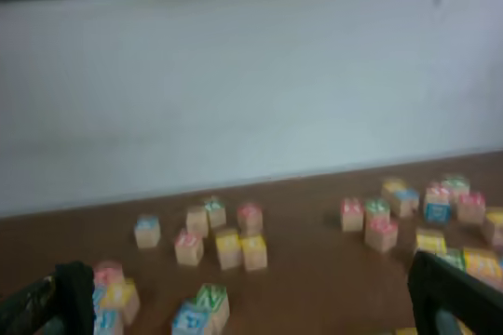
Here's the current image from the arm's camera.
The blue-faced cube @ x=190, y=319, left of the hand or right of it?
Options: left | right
left

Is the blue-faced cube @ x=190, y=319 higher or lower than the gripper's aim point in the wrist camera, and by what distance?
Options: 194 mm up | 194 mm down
194 mm down

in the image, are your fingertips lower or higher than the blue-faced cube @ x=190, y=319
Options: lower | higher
higher

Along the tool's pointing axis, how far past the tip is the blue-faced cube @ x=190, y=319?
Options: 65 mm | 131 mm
131 mm

